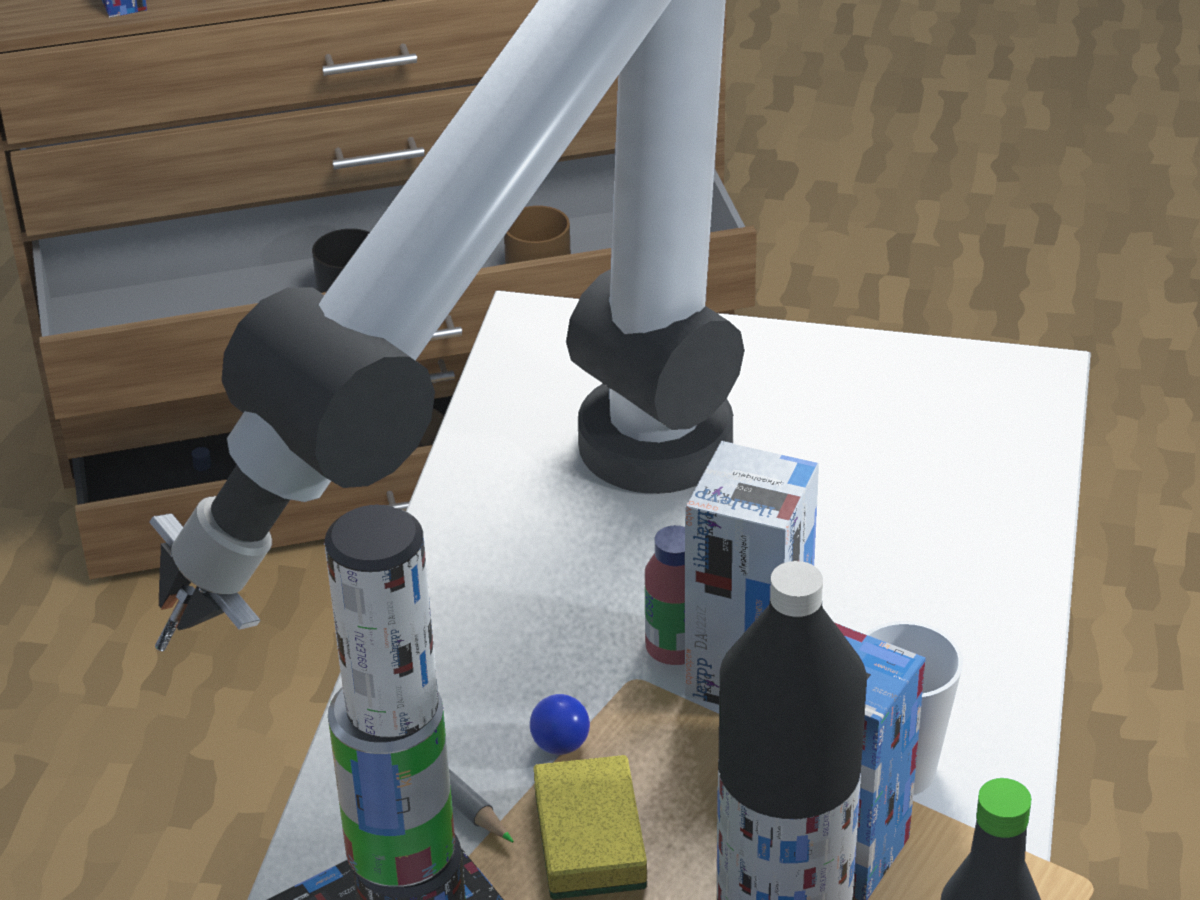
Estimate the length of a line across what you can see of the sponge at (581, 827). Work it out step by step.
Real span ≈ 6.5 cm
Edge pixels: (541, 833), (638, 820)
Span in the image = √((638 - 541)² + (833 - 820)²) = 98 px
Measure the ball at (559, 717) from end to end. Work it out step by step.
Real span ≈ 4.2 cm
Edge pixels: (559, 694), (559, 754)
Span in the image = 754 - 694 = 60 px
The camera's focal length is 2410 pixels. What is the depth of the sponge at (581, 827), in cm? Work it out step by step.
Depth = focal length · real span / span in the image = 2410 · 6.5 / 98 = 159.8 cm
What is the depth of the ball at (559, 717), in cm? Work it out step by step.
Depth = focal length · real span / span in the image = 2410 · 4.2 / 60 = 168.7 cm
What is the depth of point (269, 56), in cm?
276.3
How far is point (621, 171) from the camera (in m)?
1.795
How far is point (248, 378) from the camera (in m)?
1.566
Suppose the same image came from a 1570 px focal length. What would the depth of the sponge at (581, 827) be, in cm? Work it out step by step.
Depth = focal length · real span / span in the image = 1570 · 6.5 / 98 = 104.1 cm
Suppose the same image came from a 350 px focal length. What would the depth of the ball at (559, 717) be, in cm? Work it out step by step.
Depth = focal length · real span / span in the image = 350 · 4.2 / 60 = 24.5 cm
